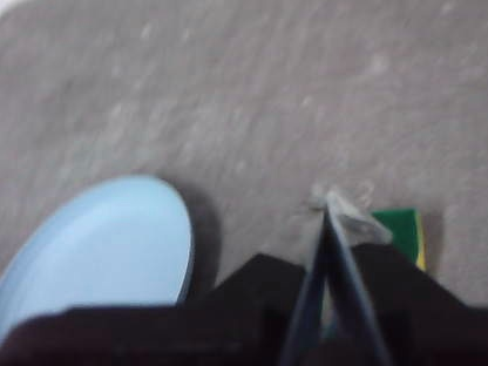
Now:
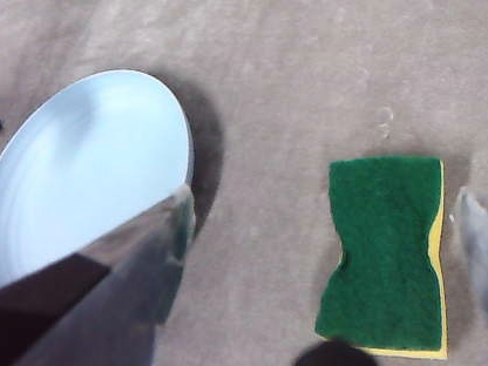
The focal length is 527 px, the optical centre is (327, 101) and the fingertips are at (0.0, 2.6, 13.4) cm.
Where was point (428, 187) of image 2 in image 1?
[408, 233]
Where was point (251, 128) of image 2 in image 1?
[246, 216]
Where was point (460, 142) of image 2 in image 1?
[432, 202]
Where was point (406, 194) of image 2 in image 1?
[389, 242]
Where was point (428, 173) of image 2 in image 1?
[406, 220]
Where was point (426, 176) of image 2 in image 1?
[405, 223]
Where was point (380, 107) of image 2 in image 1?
[361, 182]
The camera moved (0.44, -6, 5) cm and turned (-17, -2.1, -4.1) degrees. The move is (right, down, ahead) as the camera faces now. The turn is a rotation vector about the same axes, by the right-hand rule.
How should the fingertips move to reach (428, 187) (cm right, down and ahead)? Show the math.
In image 1: (408, 233)
Lens distortion: small
Without the rotation = (408, 233) rotated by (17, 2.1, 4.1) degrees = (421, 80)
Shift in y = 80 - 187 = -107 px
Pixels from centre = 80 - 101 = -21 px
Depth = (focal length · move down - pixels from centre · move ahead) / shift = (527 · (-6) - (-21) · 5) / (-107) = (-3162 - (-105)) / (-107) = -3057 / (-107) = 28.6 cm
Right of the camera = (x - centre x) · depth / focal length = (428 - 327) · 28.6 / 527 = 5.5 cm
Down from the camera = (y - centre y) · depth / focal length = (187 - 101) · 28.6 / 527 = 4.7 cm
Offset = (right, down, depth) - fingertips = (5.5, 4.7, 28.6) - (0.0, 2.6, 13.4) = (5.5, 2.1, 15.2) cm
Between the fingers? no
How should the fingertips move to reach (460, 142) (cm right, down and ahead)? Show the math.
In image 1: (432, 202)
Lens distortion: small
Without the rotation = (432, 202) rotated by (17, 2.1, 4.1) degrees = (449, 52)
Shift in y = 52 - 142 = -90 px
Pixels from centre = 52 - 101 = -49 px
Depth = (focal length · move down - pixels from centre · move ahead) / shift = (527 · (-6) - (-49) · 5) / (-90) = (-3162 - (-245)) / (-90) = -2917 / (-90) = 32.4 cm
Right of the camera = (x - centre x) · depth / focal length = (460 - 327) · 32.4 / 527 = 8.2 cm
Down from the camera = (y - centre y) · depth / focal length = (142 - 101) · 32.4 / 527 = 2.5 cm
Offset = (right, down, depth) - fingertips = (8.2, 2.5, 32.4) - (0.0, 2.6, 13.4) = (8.2, -0.1, 19.0) cm
Between the fingers? no
